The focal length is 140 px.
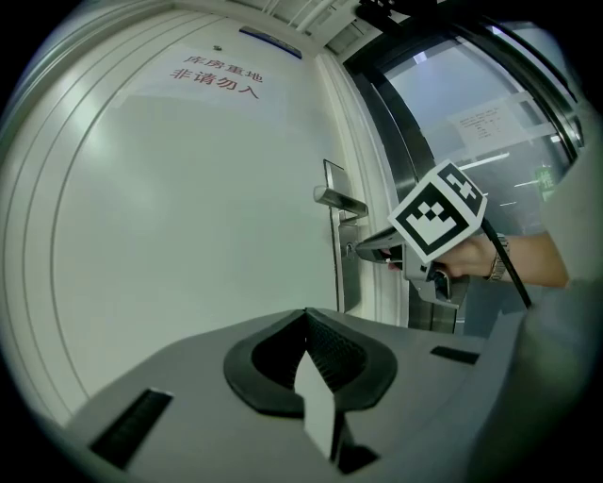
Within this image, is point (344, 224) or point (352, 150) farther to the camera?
point (352, 150)

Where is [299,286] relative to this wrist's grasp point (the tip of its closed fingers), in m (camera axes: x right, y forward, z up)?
(-0.012, 0.102, -0.018)

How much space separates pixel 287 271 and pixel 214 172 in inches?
6.73

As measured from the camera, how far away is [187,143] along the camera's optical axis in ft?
0.45

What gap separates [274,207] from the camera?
8.14 inches

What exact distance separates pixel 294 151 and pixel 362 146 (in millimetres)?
229

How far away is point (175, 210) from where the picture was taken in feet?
0.42

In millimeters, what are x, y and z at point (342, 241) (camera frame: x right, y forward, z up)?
(79, 268, -2)

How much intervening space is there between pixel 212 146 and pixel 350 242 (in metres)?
0.29

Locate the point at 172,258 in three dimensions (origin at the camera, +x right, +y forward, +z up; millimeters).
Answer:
(-139, 122, -21)

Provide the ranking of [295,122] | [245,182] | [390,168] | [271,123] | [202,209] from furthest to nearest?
[390,168] > [295,122] > [271,123] > [245,182] > [202,209]

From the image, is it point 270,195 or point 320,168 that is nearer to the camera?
point 270,195

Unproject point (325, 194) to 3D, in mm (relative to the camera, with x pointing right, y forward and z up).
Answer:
(30, 173, 57)

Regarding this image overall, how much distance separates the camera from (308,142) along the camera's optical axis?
27.1 centimetres

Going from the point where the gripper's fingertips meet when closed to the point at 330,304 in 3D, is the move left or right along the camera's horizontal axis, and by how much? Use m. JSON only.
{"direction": "right", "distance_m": 0.044}

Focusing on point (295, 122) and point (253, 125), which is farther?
point (295, 122)

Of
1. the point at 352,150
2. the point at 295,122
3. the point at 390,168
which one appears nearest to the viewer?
the point at 295,122

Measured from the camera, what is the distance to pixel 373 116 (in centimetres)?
54.0

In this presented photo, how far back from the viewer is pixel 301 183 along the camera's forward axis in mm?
244

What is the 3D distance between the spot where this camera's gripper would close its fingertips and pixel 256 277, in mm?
95

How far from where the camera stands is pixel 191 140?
140 millimetres

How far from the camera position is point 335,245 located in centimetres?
26.8

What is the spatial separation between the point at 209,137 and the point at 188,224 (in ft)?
0.42

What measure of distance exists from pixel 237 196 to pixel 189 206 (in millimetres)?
62

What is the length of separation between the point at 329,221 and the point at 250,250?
160mm

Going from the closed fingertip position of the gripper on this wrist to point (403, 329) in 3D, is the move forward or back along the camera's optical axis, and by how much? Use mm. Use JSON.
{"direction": "back", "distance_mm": 47}

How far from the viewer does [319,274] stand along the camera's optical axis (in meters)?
0.24
